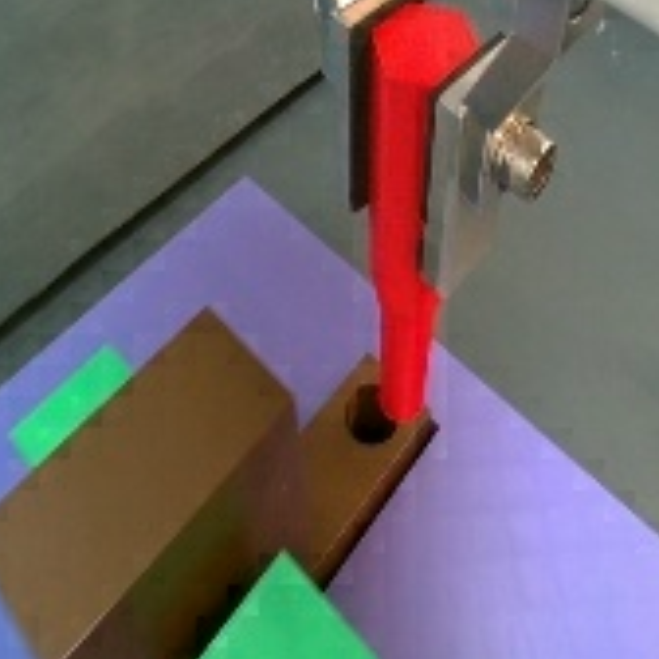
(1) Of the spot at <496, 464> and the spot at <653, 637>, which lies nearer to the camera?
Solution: The spot at <653, 637>.
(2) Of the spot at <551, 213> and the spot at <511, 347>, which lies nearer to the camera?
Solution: The spot at <511, 347>.
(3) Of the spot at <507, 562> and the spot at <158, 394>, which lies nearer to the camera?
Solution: The spot at <158, 394>.
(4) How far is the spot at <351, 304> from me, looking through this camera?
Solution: 25.1cm.
